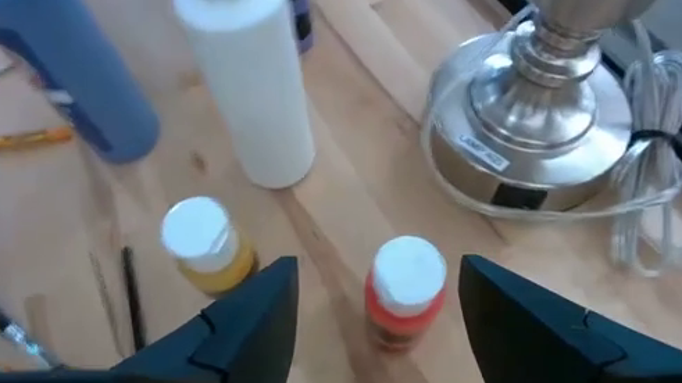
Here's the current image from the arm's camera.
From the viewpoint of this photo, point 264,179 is 0.293 m away.
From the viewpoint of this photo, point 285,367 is 0.092 m away.
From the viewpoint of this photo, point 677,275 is 0.259 m away.
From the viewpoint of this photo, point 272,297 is 0.080 m away.
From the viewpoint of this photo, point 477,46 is 0.309 m away.
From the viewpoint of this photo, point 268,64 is 0.209 m away.
